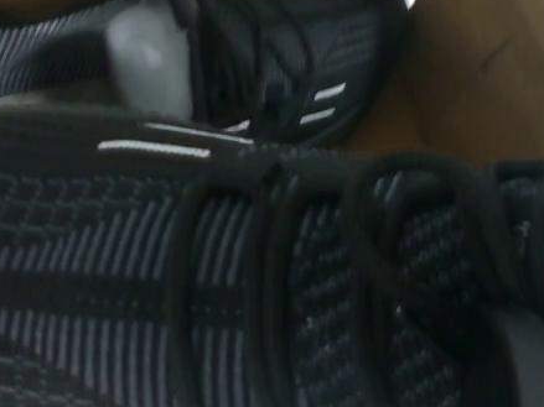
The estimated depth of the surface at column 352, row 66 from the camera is forty centimetres.
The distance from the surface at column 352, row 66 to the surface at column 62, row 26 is fifteen centimetres.
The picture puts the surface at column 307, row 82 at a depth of thirty-seven centimetres.
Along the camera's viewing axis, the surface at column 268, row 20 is thirty-six centimetres out.
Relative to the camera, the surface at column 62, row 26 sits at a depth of thirty-four centimetres.
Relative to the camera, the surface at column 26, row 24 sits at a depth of thirty-three centimetres.
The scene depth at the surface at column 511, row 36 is thirty-eight centimetres.
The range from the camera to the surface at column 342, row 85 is thirty-nine centimetres.
